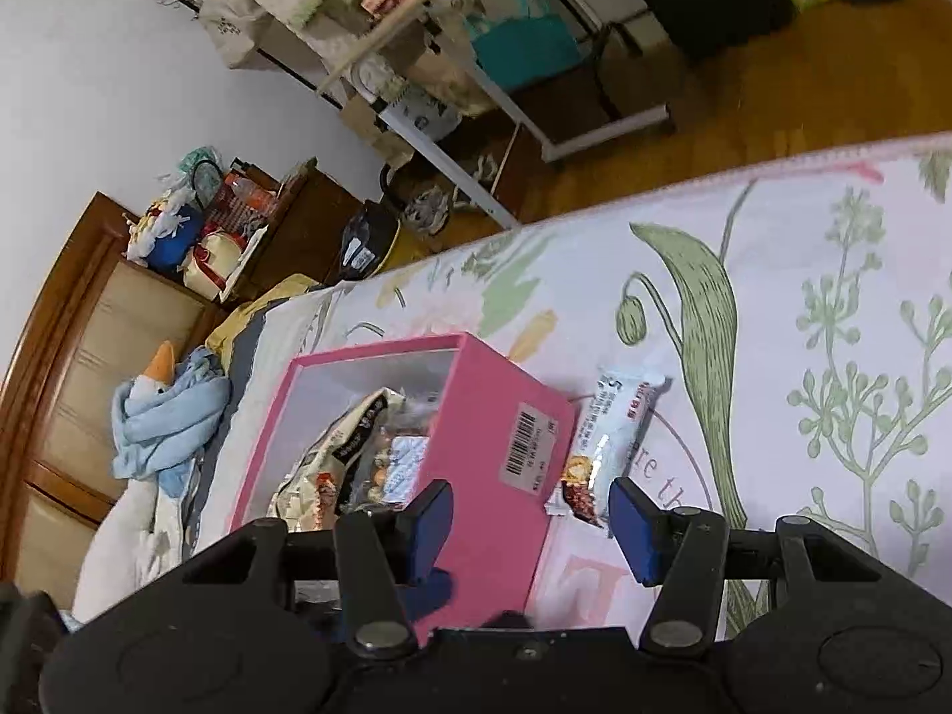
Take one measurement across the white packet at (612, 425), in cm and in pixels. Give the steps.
Real span ≈ 9.1 cm
Opposite edges: (575, 517), (634, 372)
Apparent span = sqrt((634 - 575)^2 + (517 - 372)^2) = 157 px
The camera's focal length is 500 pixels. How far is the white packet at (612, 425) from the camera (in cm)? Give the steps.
Depth = focal length * real span / apparent span = 500 * 9.1 / 157 = 29.0 cm
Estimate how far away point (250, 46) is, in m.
1.224
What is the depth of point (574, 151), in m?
1.258
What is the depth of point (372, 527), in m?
0.094
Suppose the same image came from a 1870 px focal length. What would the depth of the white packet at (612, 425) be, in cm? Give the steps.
Depth = focal length * real span / apparent span = 1870 * 9.1 / 157 = 108.4 cm
